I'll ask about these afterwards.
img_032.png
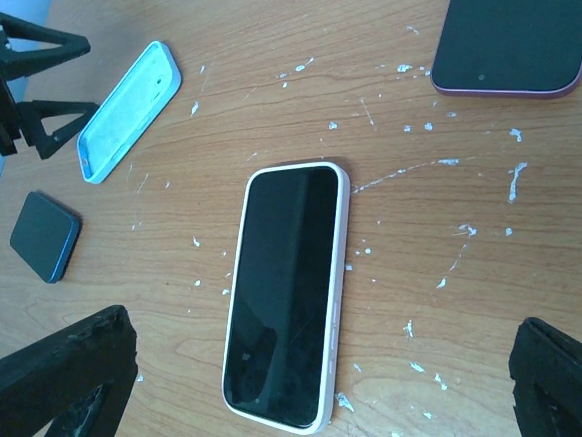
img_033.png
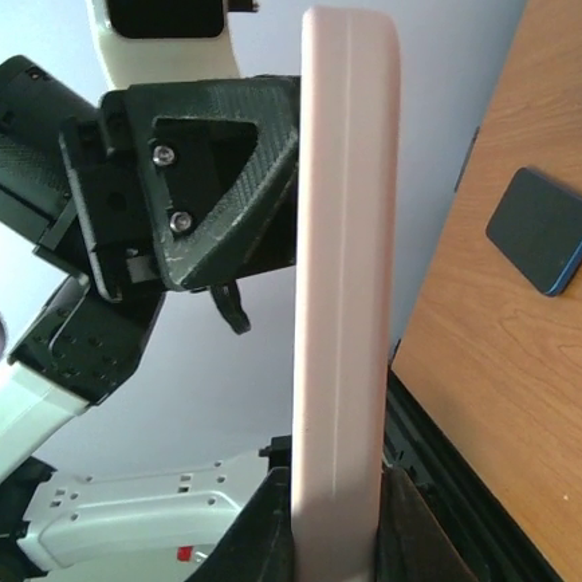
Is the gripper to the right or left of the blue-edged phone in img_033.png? Left
